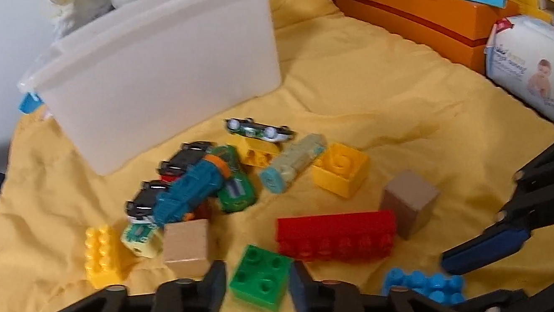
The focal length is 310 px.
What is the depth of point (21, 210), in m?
0.277
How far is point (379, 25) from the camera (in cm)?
41.3
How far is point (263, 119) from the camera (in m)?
0.303
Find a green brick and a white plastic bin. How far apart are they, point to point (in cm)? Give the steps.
Green brick: pixel (259, 283), depth ~ 17.6 cm
White plastic bin: pixel (157, 76), depth ~ 26.6 cm
Difference across the image ~ 18.7 cm
Depth difference = 26.6 - 17.6 = 9.0 cm
Distance = sqrt(difference across the image**2 + depth difference**2) = sqrt(18.7**2 + 9.0**2) = 20.8 cm
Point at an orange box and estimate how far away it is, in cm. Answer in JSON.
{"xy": [416, 13], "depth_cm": 32.9}
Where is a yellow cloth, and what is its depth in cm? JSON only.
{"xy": [362, 76], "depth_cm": 31.6}
